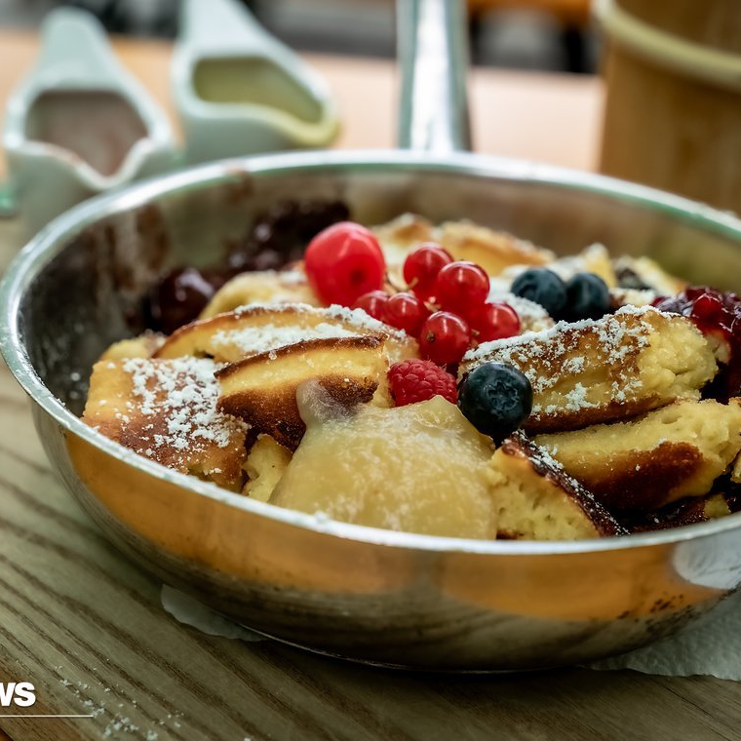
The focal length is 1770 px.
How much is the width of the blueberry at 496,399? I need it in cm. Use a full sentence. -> Measured across, the blueberry at 496,399 comes to 1.5 cm.
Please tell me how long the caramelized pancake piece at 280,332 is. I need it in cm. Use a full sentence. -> The true length of the caramelized pancake piece at 280,332, not its pixel size, is 5.7 cm.
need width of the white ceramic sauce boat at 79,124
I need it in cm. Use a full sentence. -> The width across the white ceramic sauce boat at 79,124 works out to 5.5 cm.
